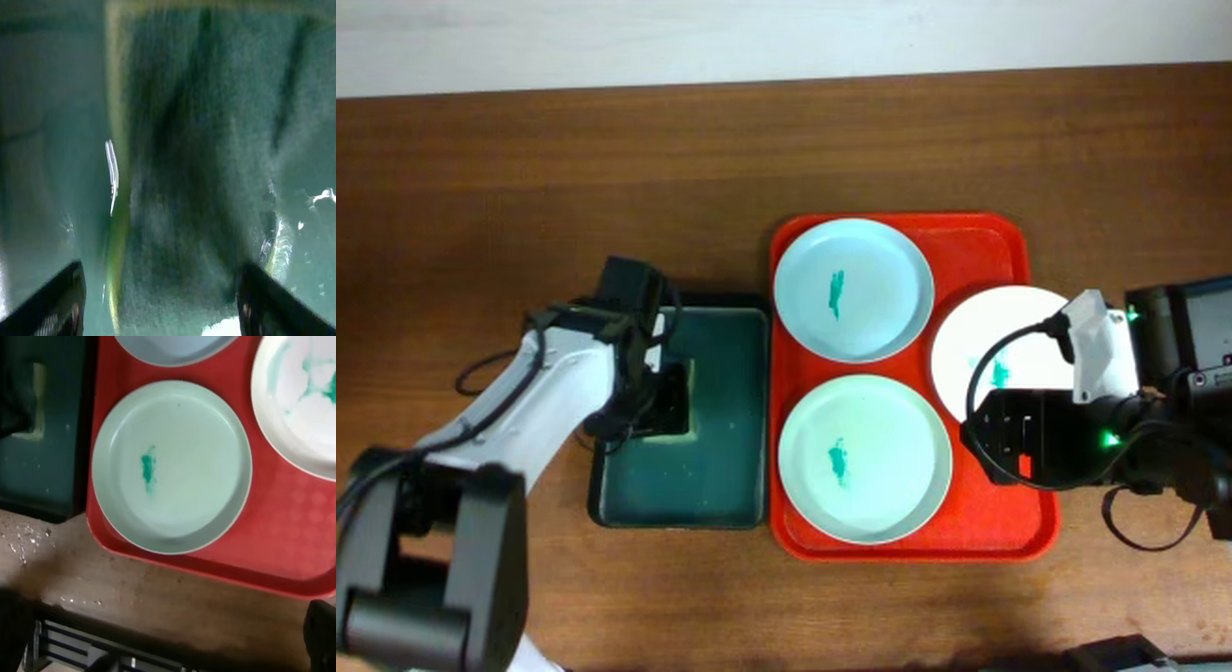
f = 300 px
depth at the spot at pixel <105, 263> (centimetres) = 10.6
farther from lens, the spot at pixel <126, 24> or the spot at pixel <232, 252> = spot at pixel <232, 252>
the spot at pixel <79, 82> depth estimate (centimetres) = 8.4
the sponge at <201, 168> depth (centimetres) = 9.4
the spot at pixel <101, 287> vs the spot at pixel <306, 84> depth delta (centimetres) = 2.1
